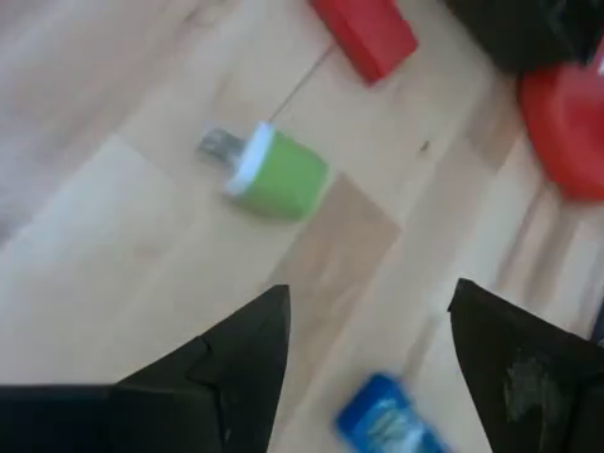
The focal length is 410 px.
(1) After the metal prong and the red charger block @ <369, 27> trade places, the metal prong ends up on which side of where it started in the image, left or right?
Solution: right
(2) If the arm adds an item to the right end of the row formed by the metal prong and the red charger block @ <369, 27>, which one does it go next to, the metal prong or the red charger block @ <369, 27>?
Solution: the red charger block
(3) After applying np.flipud to the image, which would appear lower, the metal prong or the red charger block @ <369, 27>?
Solution: the red charger block
(4) If the picture loses rows of pixels from its bottom, does the metal prong outlast the red charger block @ <369, 27>?
Solution: no
